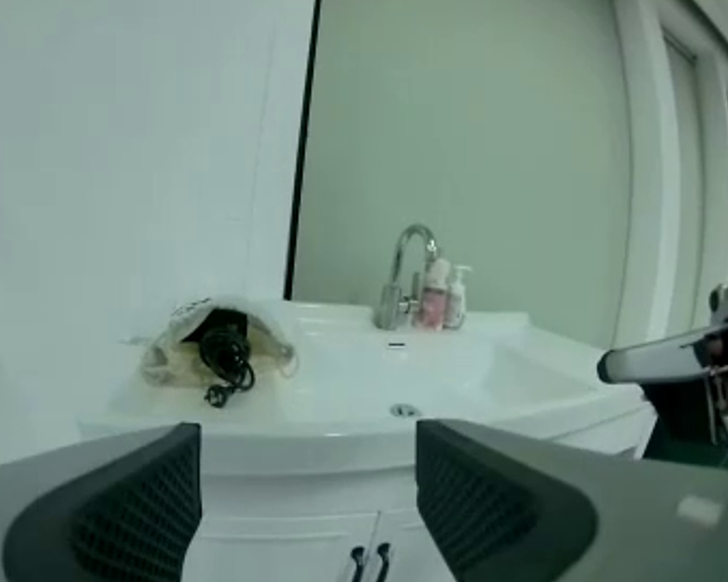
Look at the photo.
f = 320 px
Checking the point at (374, 348) against the point at (557, 164), the one with less depth is the point at (374, 348).
The distance from the camera to the point at (563, 308) is 1.266 m.
The straight-line distance between the point at (540, 400) and the point at (531, 181) is 0.832 m.
Between the point at (531, 181) and the point at (89, 230), the one that comes first in depth is the point at (89, 230).
The z-distance from the camera to the point at (540, 400) is 0.670 m.
